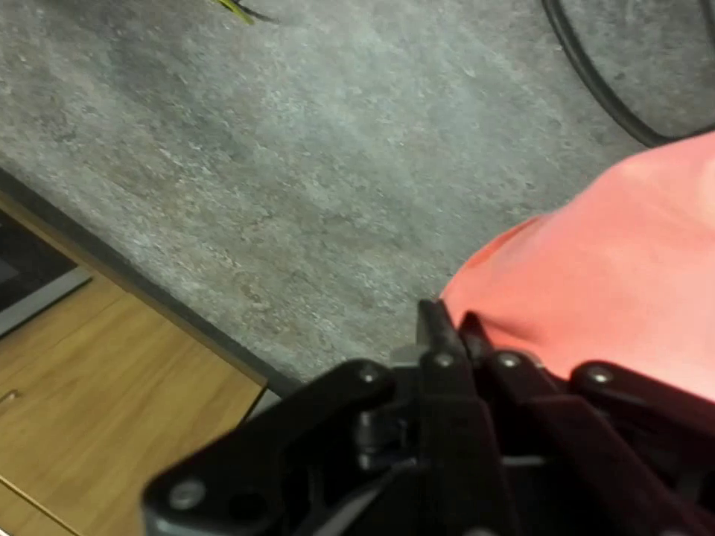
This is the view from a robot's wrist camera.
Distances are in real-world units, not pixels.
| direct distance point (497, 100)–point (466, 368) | 117 cm |
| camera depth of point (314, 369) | 169 cm |
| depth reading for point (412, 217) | 138 cm |
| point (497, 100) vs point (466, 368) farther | point (497, 100) |
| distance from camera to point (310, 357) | 167 cm |
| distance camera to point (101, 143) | 150 cm |
